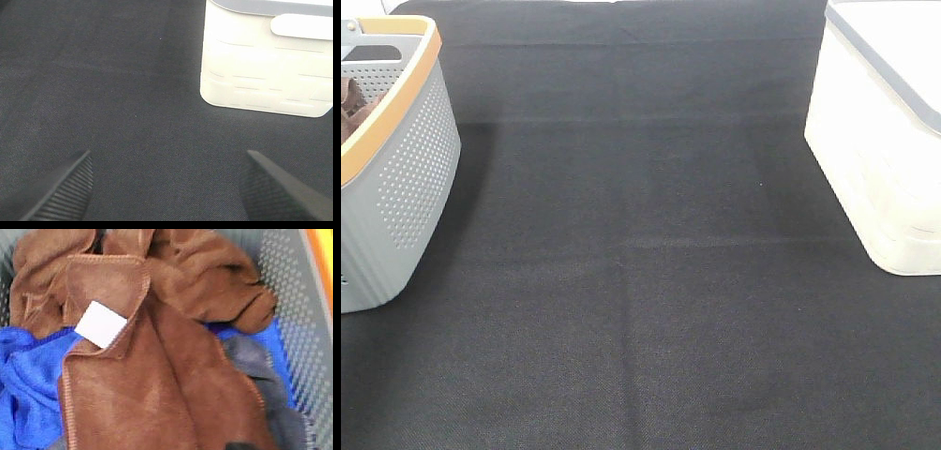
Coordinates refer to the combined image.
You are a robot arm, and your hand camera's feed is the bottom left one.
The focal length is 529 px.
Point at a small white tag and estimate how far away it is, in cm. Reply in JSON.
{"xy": [101, 321], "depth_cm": 38.0}
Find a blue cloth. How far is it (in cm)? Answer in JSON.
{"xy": [23, 395], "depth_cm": 42.1}
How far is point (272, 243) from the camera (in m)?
0.423
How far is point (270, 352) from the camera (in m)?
0.434
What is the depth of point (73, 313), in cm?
46.7
